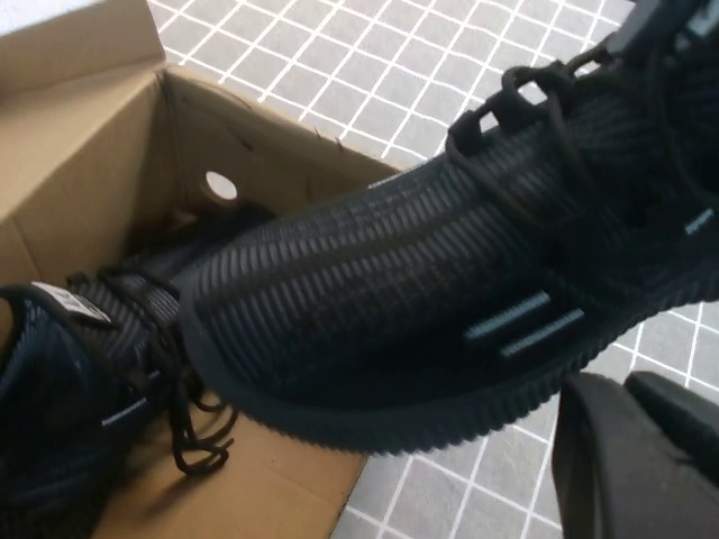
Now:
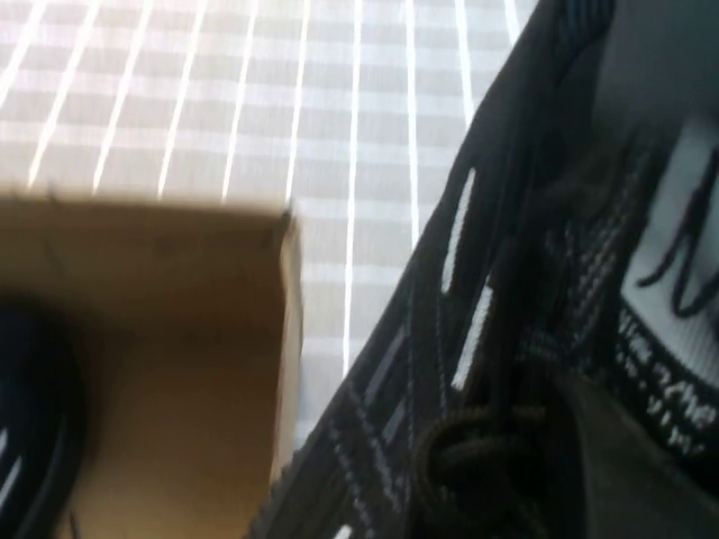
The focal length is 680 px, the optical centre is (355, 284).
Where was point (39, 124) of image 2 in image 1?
[304, 101]
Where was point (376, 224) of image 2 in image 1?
hidden
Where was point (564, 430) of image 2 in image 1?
on the gripper
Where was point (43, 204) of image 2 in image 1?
[330, 148]
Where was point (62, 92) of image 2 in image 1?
[326, 85]
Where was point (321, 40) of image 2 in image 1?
hidden
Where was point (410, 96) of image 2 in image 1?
hidden
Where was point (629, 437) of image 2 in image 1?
on the gripper
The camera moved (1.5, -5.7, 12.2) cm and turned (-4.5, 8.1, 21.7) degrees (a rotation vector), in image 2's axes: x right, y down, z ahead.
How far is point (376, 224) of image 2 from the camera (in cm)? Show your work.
In image 1: hidden, so can't triangulate
Depth by eye ≈ 41.0 cm
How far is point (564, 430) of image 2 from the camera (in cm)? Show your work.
In image 1: it moves with the camera, so can't triangulate
Depth by eye ≈ 9.3 cm
